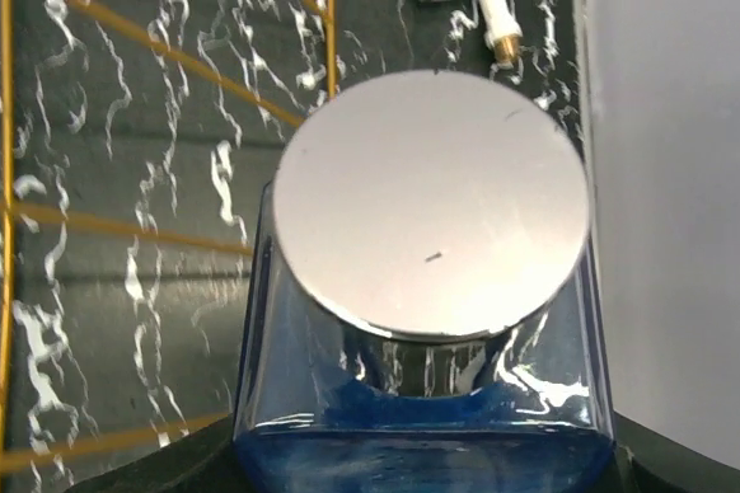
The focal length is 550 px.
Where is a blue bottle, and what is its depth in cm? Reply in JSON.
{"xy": [425, 400], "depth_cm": 7.8}
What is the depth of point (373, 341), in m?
0.07
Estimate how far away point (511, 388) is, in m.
0.08
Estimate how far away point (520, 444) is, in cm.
8.0
